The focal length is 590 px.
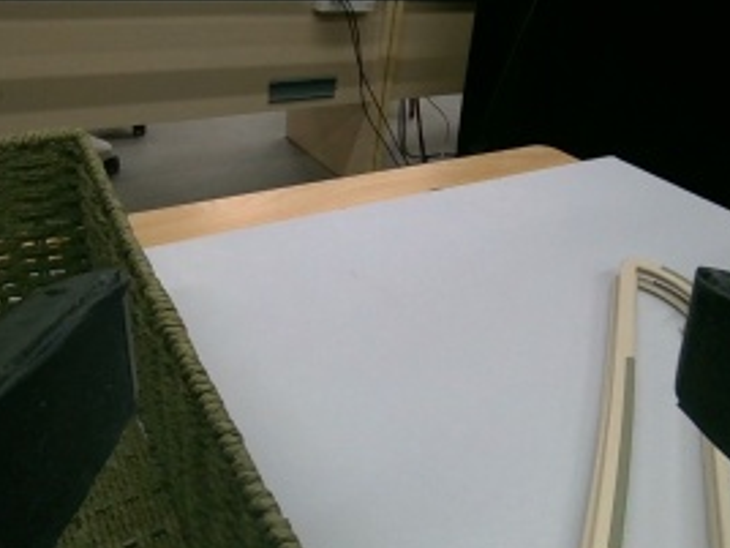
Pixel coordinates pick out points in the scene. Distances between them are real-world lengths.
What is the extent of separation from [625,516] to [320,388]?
0.563 feet

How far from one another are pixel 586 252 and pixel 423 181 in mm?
202

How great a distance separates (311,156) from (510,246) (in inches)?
66.30

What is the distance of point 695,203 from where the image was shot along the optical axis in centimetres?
64.1

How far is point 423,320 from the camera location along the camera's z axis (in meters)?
0.417

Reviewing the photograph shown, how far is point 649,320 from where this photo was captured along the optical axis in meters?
0.449

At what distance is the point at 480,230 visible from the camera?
53.7 cm

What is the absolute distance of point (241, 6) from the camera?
4.591ft

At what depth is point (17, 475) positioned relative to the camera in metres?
0.065

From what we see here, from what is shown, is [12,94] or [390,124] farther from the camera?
[390,124]

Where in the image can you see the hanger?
[616,432]

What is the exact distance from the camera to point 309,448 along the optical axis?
0.312 m

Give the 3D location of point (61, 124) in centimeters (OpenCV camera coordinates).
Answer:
(-70.7, -34.9, 133.6)

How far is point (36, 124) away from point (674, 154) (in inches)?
53.41

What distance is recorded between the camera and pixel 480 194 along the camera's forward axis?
1.967 ft

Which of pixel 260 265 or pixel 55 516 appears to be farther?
pixel 260 265

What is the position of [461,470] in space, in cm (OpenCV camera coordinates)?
(5.0, 10.2, 31.2)

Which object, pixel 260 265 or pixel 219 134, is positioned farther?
pixel 219 134
